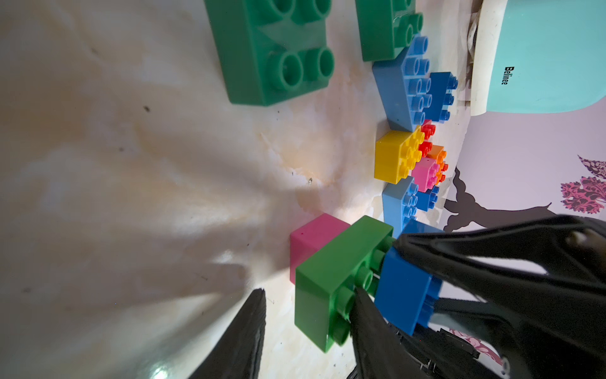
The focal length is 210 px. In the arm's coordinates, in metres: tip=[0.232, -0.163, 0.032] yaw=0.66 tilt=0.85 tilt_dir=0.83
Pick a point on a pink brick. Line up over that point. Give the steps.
Pink brick: pixel (312, 235)
Where the gripper would land: (304, 301)
Offset right in the image: about 0.019 m
Offset up in the image: about 0.018 m
Image right, in the arm's axes = (cos(yaw), sin(yaw)) = (cos(0.66), sin(0.66)) = (0.790, 0.613)
Image up, in the arm's axes = (-sin(yaw), cos(yaw)) = (-0.613, 0.790)
Move = offset right * image right + offset up * image up = 0.019 * (0.790, 0.613) + 0.018 * (-0.613, 0.790) = (0.004, 0.026) m
Target = tip + move = (0.232, -0.163) + (0.004, 0.026) = (0.236, -0.137) m
Distance to move = sqrt(0.004^2 + 0.026^2) = 0.026 m
Lined up already (within 0.02 m)? 0.026 >= 0.02, so no
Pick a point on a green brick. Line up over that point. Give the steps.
Green brick: pixel (330, 259)
Where the gripper would land: (304, 301)
Offset right in the image: about 0.011 m
Offset up in the image: about 0.018 m
Image right, in the arm's axes = (cos(yaw), sin(yaw)) = (cos(0.66), sin(0.66)) = (0.790, 0.613)
Image up, in the arm's axes = (-sin(yaw), cos(yaw)) = (-0.613, 0.790)
Move = offset right * image right + offset up * image up = 0.011 * (0.790, 0.613) + 0.018 * (-0.613, 0.790) = (-0.002, 0.021) m
Target = tip + move = (0.232, -0.163) + (-0.002, 0.021) = (0.230, -0.142) m
Distance to move = sqrt((-0.002)^2 + 0.021^2) = 0.021 m
Lined up already (within 0.02 m)? 0.021 >= 0.02, so no
